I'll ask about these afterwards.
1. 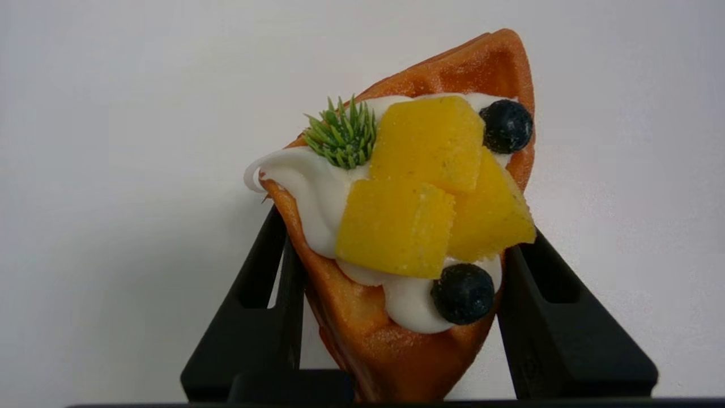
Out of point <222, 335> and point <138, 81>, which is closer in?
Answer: point <222, 335>
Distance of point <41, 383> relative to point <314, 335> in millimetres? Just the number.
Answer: 104
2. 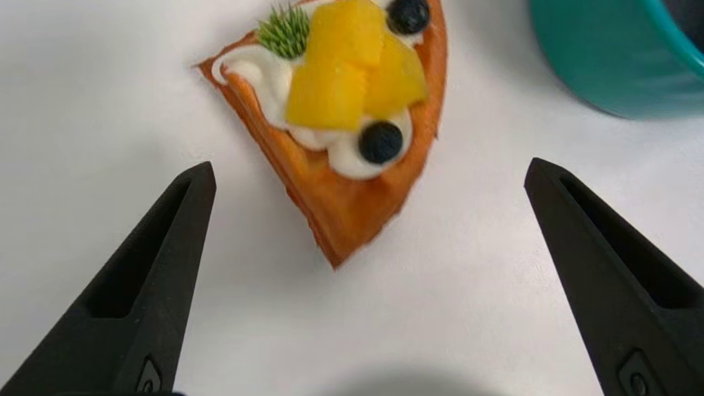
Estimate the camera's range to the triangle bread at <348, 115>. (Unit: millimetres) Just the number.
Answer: 135
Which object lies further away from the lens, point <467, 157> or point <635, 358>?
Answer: point <467, 157>
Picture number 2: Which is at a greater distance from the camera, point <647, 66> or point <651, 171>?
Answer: point <651, 171>
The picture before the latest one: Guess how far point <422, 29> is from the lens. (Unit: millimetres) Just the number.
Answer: 165
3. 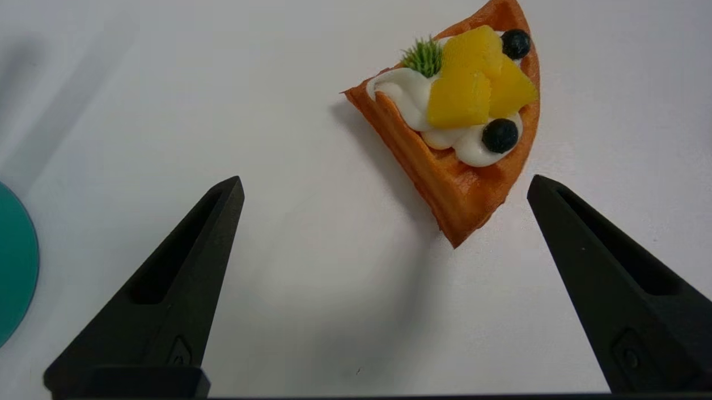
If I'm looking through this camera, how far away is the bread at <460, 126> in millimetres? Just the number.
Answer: 138
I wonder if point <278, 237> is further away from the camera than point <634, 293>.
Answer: yes
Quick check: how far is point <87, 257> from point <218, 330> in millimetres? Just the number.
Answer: 78
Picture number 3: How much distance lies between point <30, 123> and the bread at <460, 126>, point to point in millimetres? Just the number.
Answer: 222
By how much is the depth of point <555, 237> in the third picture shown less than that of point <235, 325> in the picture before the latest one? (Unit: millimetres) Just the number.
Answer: 82
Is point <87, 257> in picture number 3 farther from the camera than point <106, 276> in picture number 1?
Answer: yes
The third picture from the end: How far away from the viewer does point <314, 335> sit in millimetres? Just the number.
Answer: 144
